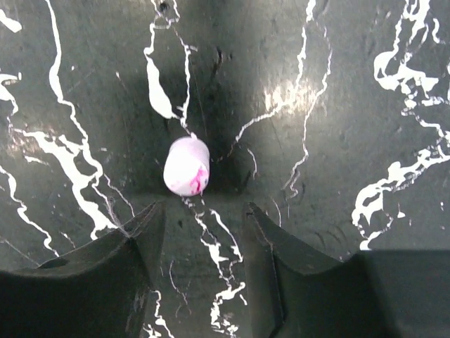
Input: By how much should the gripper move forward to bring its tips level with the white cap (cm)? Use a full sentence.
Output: Measured along the approach axis, the fingertips are short of the white cap by 0.7 centimetres.
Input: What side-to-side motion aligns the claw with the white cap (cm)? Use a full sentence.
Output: The TCP must translate sideways to align with the white cap, by 0.5 centimetres left.
